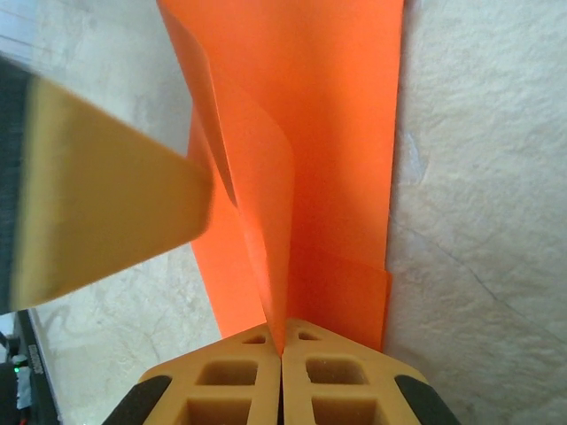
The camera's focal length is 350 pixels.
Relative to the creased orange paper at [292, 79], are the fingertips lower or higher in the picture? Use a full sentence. The fingertips are lower in the picture.
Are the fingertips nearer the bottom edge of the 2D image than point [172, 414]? No.
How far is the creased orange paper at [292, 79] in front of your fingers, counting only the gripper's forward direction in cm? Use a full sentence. The axial distance from the jaws to the creased orange paper at [292, 79] is 3.9 centimeters.
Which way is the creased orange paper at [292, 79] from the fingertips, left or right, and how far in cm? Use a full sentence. The side offset from the fingertips to the creased orange paper at [292, 79] works out to 0.2 centimeters to the right.
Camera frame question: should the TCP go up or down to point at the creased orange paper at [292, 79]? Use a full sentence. Seen from the hand camera, aiming at the creased orange paper at [292, 79] calls for a shift up.
